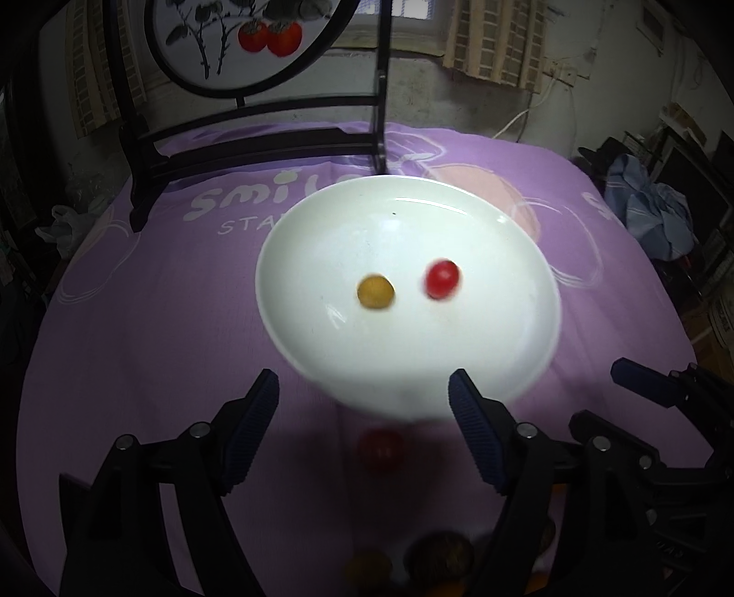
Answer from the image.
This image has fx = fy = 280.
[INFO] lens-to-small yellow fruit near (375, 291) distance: 8in.
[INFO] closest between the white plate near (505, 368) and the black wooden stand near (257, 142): The white plate.
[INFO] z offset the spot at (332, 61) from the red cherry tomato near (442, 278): 17in.
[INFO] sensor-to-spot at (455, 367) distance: 8in.
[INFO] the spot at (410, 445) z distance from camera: 7in.
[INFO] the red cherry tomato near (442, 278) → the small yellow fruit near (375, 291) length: 2in.
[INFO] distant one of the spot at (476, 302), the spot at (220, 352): The spot at (476, 302).
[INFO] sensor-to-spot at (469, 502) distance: 6in.
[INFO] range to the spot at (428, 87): 29in.
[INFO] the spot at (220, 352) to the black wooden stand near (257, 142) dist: 11in.
